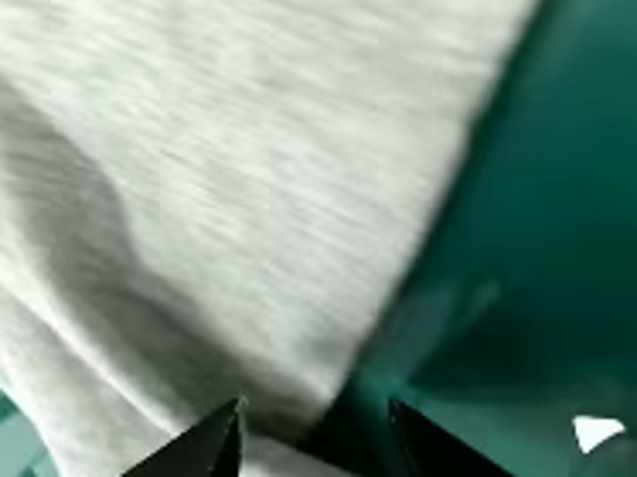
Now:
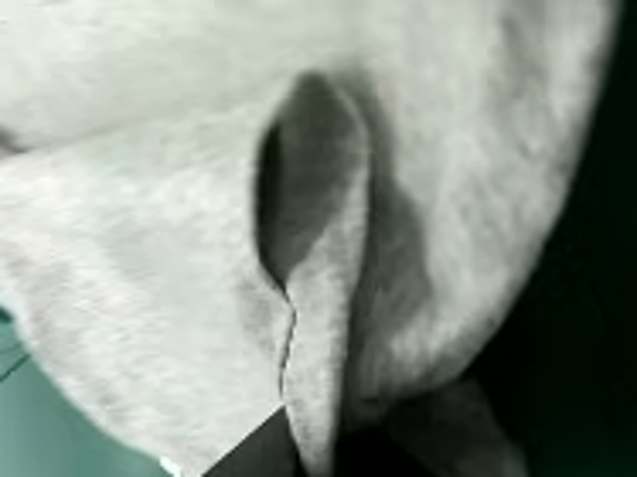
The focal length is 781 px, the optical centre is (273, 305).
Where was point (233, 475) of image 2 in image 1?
on the gripper
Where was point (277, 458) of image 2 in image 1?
on the gripper
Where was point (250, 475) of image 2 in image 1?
on the gripper
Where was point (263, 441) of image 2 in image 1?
on the gripper
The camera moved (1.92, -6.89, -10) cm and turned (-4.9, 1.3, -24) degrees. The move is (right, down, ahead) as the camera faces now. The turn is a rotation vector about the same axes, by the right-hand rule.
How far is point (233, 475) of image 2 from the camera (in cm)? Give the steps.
Same point in image 1: it moves with the camera, so can't triangulate
Depth by eye: about 12.7 cm
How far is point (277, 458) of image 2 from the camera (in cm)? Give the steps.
Same point in image 1: it moves with the camera, so can't triangulate
Depth by eye: about 13.5 cm
